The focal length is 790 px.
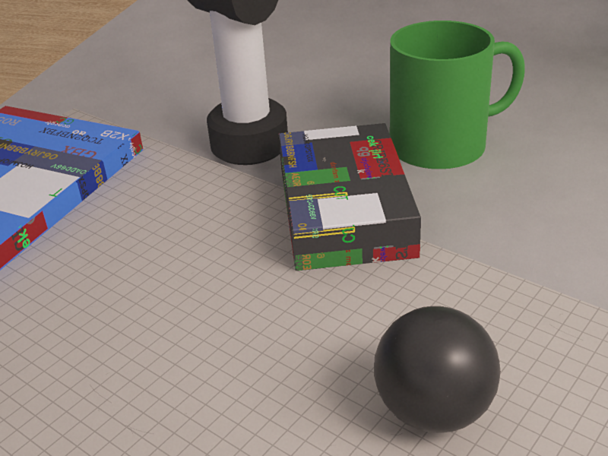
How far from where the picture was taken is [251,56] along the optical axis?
0.63 metres

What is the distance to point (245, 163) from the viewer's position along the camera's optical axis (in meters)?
0.67

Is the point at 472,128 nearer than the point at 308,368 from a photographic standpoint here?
No

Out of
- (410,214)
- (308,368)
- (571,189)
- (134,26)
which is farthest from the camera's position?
(134,26)

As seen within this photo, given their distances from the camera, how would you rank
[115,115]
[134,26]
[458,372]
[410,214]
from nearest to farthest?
[458,372], [410,214], [115,115], [134,26]

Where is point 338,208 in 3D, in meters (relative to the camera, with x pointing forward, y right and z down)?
(0.547, 0.024, -0.013)

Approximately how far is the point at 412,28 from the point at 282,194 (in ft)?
0.58

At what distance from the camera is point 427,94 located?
2.017ft

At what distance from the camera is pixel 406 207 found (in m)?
0.54

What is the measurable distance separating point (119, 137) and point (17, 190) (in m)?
0.10

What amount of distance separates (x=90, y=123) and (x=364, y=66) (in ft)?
0.94

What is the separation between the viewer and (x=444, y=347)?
39.4cm

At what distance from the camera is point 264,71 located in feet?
2.14

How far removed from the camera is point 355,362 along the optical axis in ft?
1.56

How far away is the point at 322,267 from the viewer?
551 millimetres

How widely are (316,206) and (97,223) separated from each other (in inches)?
7.12

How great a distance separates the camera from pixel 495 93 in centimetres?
75.5

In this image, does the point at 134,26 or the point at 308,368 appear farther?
the point at 134,26

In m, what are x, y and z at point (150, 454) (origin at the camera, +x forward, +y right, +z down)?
(0.430, -0.084, 0.123)

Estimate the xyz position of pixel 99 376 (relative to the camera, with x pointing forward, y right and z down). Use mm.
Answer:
(480, -124, 90)

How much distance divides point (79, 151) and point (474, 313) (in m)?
0.36

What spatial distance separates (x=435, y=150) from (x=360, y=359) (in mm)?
228

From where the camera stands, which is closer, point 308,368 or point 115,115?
point 308,368
